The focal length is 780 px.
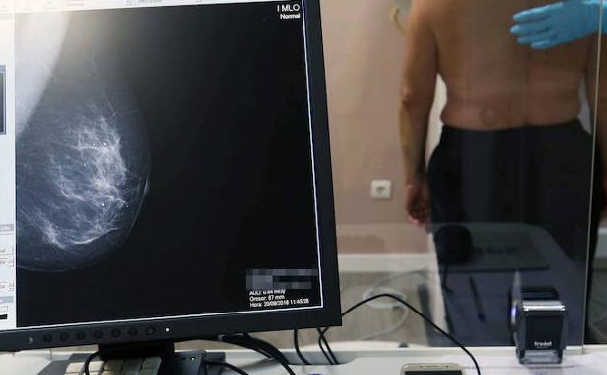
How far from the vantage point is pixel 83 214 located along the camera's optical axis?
78 centimetres

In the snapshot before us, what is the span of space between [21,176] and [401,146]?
0.96 meters

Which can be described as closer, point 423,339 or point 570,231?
point 423,339

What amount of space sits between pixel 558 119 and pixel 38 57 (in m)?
1.12

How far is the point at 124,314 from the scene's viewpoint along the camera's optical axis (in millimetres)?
782

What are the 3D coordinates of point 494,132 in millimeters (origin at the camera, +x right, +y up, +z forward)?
(408, 118, 1650)

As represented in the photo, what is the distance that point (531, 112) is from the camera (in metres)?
1.61

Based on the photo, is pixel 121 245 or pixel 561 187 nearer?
pixel 121 245

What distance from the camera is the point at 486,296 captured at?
5.55ft

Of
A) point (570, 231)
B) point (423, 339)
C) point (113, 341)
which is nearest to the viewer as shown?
point (113, 341)

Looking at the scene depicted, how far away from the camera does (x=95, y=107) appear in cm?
78

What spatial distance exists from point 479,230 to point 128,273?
1120 millimetres

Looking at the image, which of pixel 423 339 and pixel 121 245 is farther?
pixel 423 339

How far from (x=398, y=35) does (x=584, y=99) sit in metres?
0.39

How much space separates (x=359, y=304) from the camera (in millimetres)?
1084

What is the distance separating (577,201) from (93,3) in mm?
1079

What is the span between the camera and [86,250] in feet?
2.57

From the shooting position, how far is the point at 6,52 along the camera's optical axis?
0.78m

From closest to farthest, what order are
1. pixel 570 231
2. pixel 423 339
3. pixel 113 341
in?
pixel 113 341 → pixel 423 339 → pixel 570 231

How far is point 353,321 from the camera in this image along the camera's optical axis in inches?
53.8

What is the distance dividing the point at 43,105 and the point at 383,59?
0.92 metres

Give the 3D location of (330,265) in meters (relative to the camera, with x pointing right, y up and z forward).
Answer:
(0.03, -0.08, 0.79)

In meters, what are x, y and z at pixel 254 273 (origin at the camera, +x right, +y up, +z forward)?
(-0.05, -0.09, 0.79)
